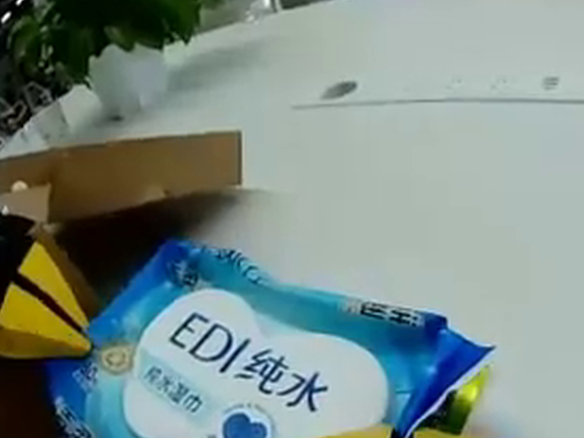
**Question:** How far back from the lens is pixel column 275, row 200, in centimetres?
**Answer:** 32.1 cm

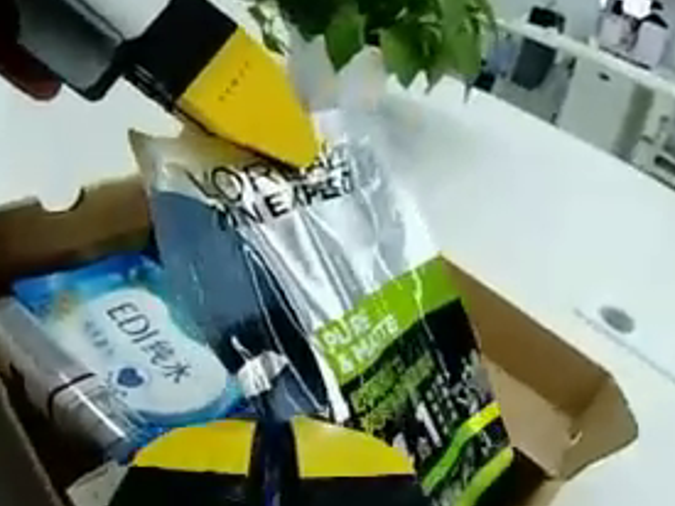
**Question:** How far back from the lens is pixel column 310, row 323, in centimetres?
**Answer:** 14.1 cm

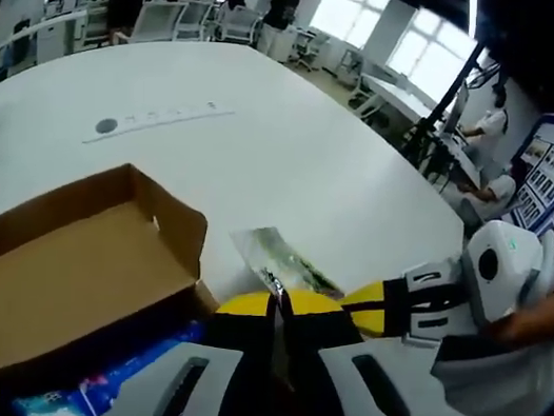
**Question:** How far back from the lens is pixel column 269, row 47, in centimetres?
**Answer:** 274.1 cm

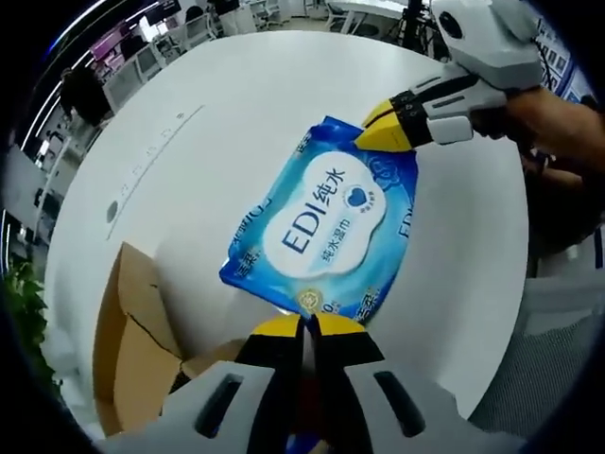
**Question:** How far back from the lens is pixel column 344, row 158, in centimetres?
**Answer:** 16.0 cm

